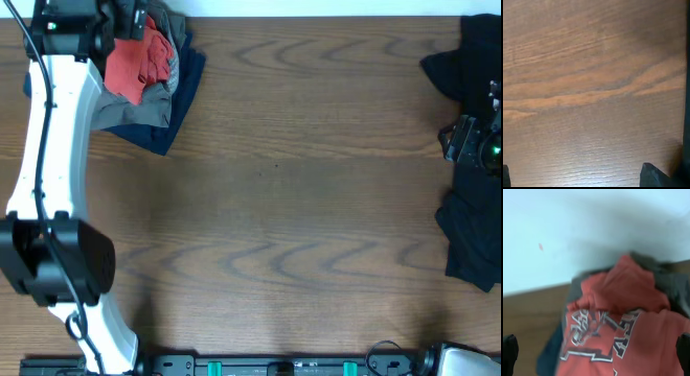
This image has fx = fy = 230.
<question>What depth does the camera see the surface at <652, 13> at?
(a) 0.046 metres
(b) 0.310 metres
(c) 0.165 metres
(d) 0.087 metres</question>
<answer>b</answer>
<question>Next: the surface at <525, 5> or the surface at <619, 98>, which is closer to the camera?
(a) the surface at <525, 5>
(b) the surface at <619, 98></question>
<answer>b</answer>
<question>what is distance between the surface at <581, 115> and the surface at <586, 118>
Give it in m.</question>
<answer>0.008 metres</answer>
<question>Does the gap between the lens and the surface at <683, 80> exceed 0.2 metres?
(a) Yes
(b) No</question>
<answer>a</answer>
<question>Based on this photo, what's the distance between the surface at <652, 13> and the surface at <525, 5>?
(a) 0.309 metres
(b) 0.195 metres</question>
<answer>b</answer>
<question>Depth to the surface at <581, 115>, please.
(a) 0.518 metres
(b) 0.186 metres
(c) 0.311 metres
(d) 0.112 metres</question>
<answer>c</answer>
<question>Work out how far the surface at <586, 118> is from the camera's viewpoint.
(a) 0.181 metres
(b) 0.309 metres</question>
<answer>b</answer>
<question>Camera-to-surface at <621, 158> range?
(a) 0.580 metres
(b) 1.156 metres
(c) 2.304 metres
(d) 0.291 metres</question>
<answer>d</answer>
